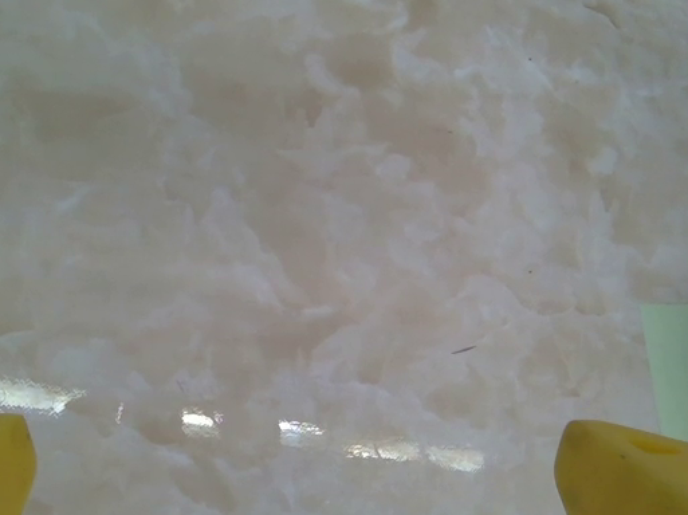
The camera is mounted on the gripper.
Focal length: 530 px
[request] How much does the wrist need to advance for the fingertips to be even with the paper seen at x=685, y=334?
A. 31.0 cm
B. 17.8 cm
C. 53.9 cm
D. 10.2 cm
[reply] B
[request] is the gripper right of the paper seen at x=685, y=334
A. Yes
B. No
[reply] B
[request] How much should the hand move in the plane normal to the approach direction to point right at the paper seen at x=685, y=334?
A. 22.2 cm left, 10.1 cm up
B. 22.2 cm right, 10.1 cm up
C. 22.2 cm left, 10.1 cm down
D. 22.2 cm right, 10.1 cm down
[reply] D
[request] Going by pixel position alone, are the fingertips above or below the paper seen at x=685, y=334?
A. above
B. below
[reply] B
